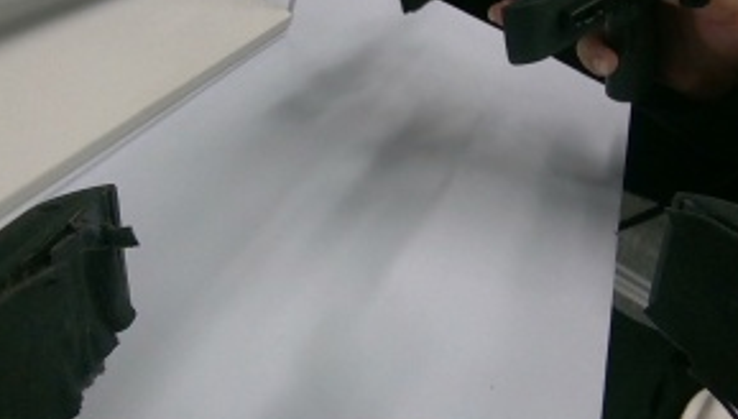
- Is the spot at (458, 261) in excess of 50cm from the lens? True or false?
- False.
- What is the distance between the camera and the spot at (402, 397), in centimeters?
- 22.0cm.
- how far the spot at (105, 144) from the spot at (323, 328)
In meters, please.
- 0.130m.
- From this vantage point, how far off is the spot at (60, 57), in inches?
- 10.5in.
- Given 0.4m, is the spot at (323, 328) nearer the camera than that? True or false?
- True.
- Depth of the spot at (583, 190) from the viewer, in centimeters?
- 36.8cm.
